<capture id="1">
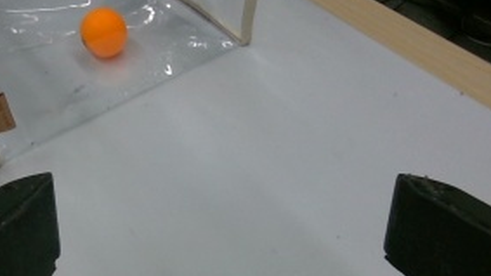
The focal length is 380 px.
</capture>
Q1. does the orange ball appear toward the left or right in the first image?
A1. Left

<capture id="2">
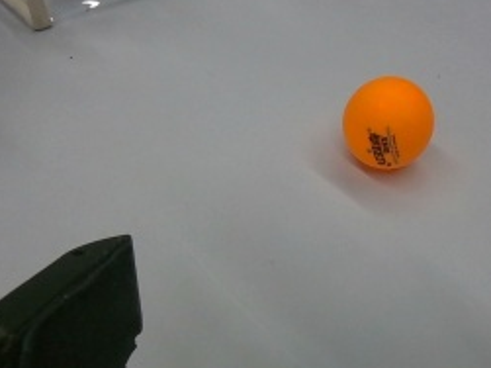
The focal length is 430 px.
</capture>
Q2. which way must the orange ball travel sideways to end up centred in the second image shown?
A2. Left

